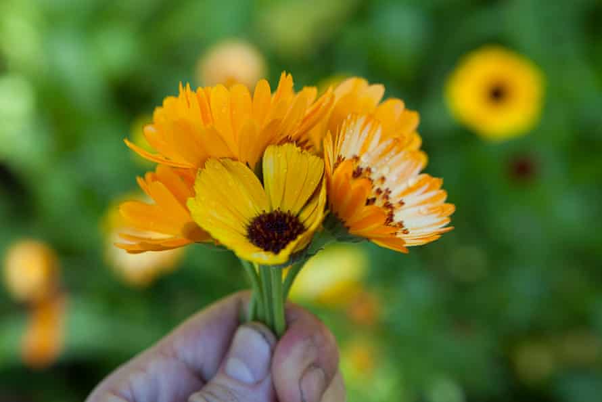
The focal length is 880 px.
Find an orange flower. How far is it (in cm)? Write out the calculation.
Pixel: (230, 123)
Opposite edges: (127, 141), (330, 103)
Span in pixels = sqrt((330 - 127)^2 + (141 - 103)^2) = 207 px
Actual span ≈ 6.2 cm
Distance = focal length * actual span / span in pixels = 880 * 6.2 / 207 = 26.4 cm
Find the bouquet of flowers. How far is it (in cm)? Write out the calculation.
Pixel: (284, 179)
Opposite edges: (141, 184), (438, 179)
Span in pixels = sqrt((438 - 141)^2 + (184 - 179)^2) = 297 px
Actual span ≈ 9.1 cm
Distance = focal length * actual span / span in pixels = 880 * 9.1 / 297 = 27.0 cm
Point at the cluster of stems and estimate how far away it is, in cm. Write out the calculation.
Pixel: (269, 294)
Opposite edges: (268, 265), (279, 337)
Span in pixels = sqrt((279 - 268)^2 + (337 - 265)^2) = 73 px
Actual span ≈ 2.4 cm
Distance = focal length * actual span / span in pixels = 880 * 2.4 / 73 = 28.9 cm
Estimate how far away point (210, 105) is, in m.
0.269
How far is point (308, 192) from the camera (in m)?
0.270
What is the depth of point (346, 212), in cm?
26.5
